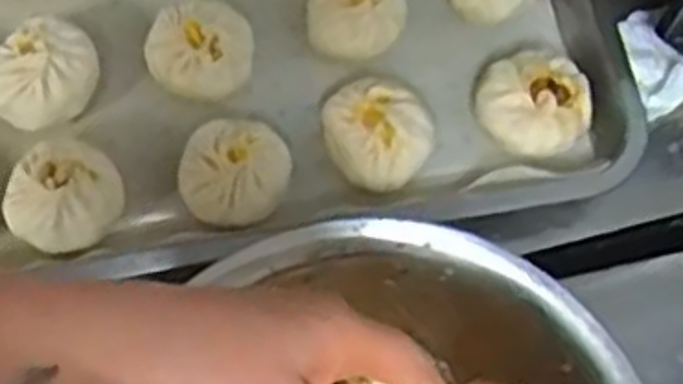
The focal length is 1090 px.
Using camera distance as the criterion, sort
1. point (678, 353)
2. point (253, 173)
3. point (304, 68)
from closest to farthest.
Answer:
point (253, 173) < point (304, 68) < point (678, 353)

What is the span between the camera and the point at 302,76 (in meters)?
0.67

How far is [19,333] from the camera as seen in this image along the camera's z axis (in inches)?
12.88

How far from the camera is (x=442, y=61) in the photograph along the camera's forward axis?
66.8cm

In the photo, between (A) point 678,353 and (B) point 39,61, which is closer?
(B) point 39,61

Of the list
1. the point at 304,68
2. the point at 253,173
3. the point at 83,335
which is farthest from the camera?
the point at 304,68

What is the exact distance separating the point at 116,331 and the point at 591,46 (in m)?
0.41

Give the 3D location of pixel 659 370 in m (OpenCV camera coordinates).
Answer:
(0.217, 0.122, 0.751)

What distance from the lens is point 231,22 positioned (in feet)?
2.07

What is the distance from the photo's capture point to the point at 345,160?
0.61 metres

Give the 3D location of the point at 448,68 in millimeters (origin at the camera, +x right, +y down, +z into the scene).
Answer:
(65, -75, 665)

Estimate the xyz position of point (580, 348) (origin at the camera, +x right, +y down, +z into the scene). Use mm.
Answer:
(115, 75, 529)

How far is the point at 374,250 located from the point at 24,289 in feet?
0.79

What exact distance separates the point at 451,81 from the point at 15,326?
388 millimetres

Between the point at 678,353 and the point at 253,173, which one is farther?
the point at 678,353

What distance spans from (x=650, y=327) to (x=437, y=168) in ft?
0.73

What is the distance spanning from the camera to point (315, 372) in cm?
36.3

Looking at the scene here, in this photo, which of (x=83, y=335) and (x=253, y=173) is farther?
(x=253, y=173)

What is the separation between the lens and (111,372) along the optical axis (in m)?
0.33

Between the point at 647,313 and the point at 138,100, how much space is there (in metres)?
0.38

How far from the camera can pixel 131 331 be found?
0.34 metres

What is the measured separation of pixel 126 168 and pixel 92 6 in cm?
11.5

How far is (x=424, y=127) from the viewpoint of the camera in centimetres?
61.4
